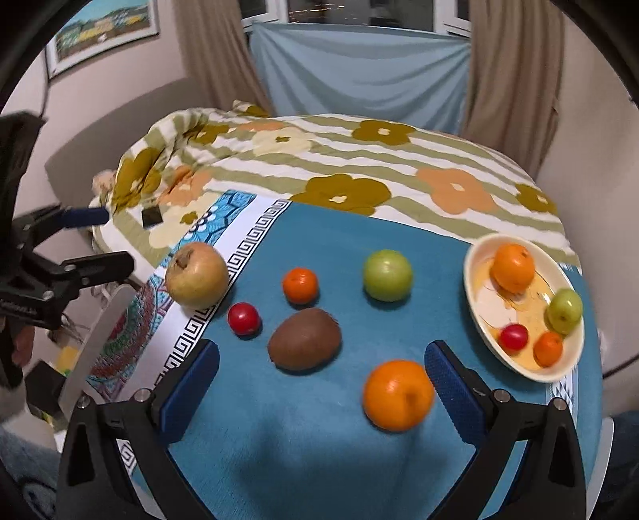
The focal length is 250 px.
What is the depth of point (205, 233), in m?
0.330
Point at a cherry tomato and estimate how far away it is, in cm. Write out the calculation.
Position in the image: (243, 317)
Endpoints: (235, 303), (251, 334)
Span in pixels = sqrt((251 - 235)^2 + (334 - 303)^2) = 35 px
Actual span ≈ 3.3 cm
Depth = focal length * actual span / span in pixels = 250 * 3.3 / 35 = 23.6 cm
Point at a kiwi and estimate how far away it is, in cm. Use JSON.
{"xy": [307, 340], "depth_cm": 19.4}
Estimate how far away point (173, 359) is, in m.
0.216
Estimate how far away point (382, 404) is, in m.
0.152
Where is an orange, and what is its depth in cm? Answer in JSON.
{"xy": [398, 391], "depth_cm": 15.3}
